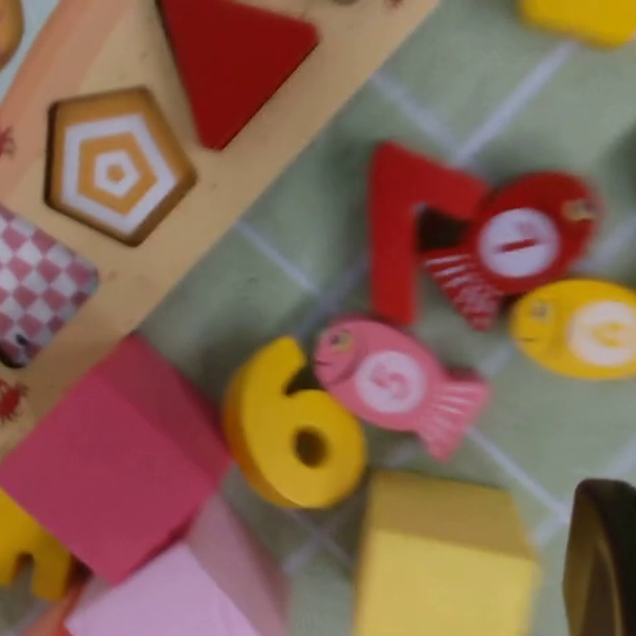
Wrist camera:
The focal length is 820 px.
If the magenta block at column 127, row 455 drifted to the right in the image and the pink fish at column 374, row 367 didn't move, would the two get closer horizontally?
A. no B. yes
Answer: B
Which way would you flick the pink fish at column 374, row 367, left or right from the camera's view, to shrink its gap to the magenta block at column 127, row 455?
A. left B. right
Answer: A
